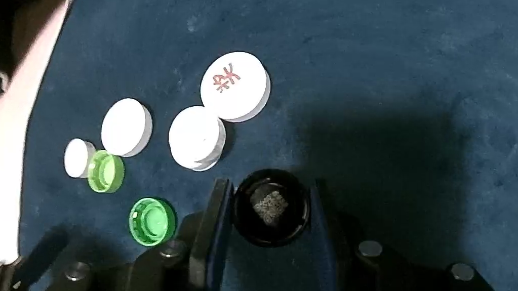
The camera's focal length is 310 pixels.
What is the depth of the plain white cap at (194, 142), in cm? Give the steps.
Physical size ≈ 3.8 cm
Endpoints: (186, 168), (206, 108)
Apparent size = √((206 − 186)² + (168 − 108)²) = 63 px
Depth = focal length × physical size / apparent size = 310 × 3.8 / 63 = 18.7 cm
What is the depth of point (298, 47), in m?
0.18
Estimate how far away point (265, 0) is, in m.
0.20
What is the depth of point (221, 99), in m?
0.18
